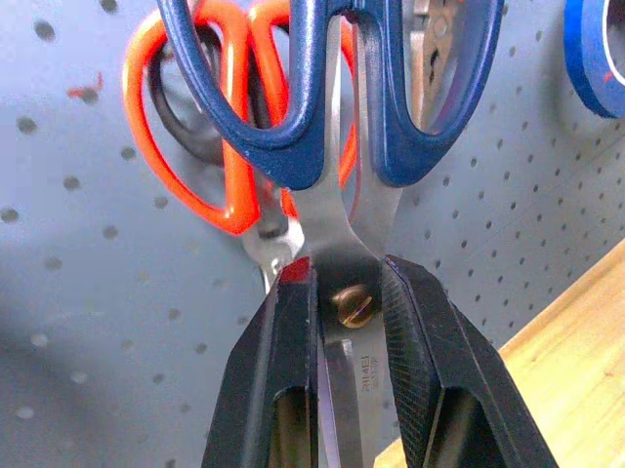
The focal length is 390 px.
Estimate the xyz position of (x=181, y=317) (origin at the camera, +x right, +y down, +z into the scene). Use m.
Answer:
(-0.065, 0.040, 0.188)

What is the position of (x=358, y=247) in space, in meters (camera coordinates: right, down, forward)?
(0.011, 0.003, 0.092)

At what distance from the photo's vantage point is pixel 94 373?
0.178 metres

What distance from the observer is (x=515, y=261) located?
287 millimetres

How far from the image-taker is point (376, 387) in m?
0.105

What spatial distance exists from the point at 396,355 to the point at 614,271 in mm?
300

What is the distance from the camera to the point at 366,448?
0.110 m

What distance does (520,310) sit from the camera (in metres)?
0.301

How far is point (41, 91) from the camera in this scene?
13.9cm

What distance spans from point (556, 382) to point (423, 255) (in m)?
0.132

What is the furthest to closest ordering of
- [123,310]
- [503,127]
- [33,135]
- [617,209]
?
[617,209] > [503,127] > [123,310] > [33,135]

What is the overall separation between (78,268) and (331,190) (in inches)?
5.17

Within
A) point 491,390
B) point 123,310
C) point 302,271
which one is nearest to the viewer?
point 491,390

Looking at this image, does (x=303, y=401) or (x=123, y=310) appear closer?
(x=303, y=401)

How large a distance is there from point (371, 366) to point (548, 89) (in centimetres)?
23.8

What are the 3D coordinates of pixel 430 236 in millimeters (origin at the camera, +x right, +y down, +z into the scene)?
(74, 0, 239)

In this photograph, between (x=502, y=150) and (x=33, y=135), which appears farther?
(x=502, y=150)

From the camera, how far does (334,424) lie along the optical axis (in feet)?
0.343

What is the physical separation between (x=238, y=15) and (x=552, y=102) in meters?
0.229

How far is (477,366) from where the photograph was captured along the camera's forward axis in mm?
63

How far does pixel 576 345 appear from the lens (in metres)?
0.270

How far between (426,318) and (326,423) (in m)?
0.052
